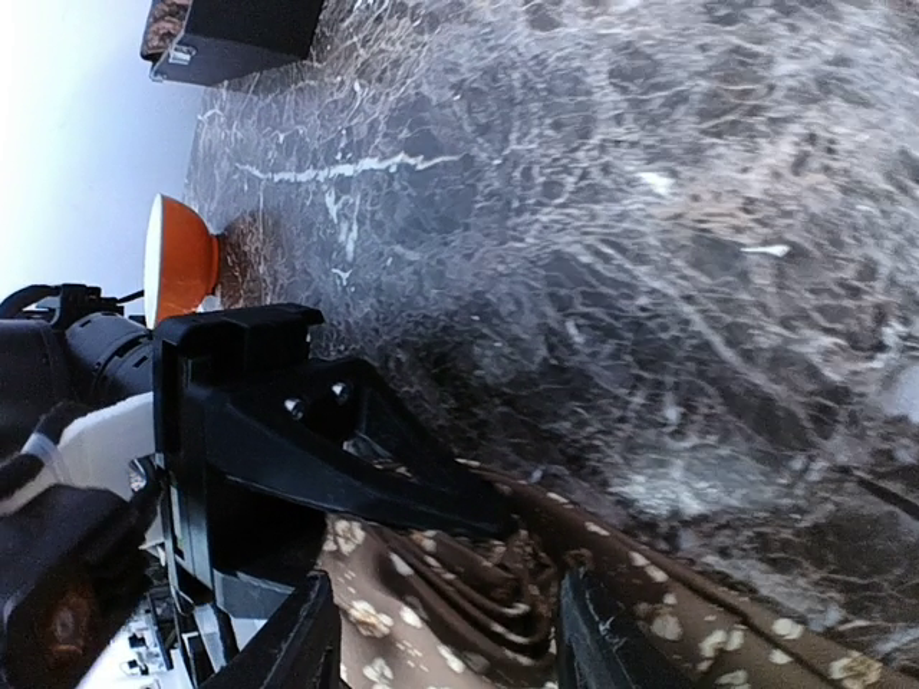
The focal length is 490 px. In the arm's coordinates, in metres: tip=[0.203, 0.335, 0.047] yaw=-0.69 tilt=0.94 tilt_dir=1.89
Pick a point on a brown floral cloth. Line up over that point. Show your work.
Brown floral cloth: at (441, 610)
Spot straight below the gripper: (498, 573)
Gap right in the image ≈ -0.006 m
Gap up in the image ≈ -0.008 m
Image right, in the arm's axes = (cos(yaw), sin(yaw)) = (cos(-0.69), sin(-0.69)) = (0.771, -0.637)
Image up, in the arm's axes = (-sin(yaw), cos(yaw)) = (0.637, 0.771)
Move = gap right × image right + gap up × image up = -0.006 × (0.771, -0.637) + (-0.008) × (0.637, 0.771) = (-0.010, -0.002) m
Goal = tip + move = (0.203, 0.335) + (-0.010, -0.002) = (0.193, 0.333) m
Distance to move = √((-0.010)² + (-0.002)²) = 0.010 m
Lined up before moving (within 0.02 m)? 0.010 < 0.02, so yes
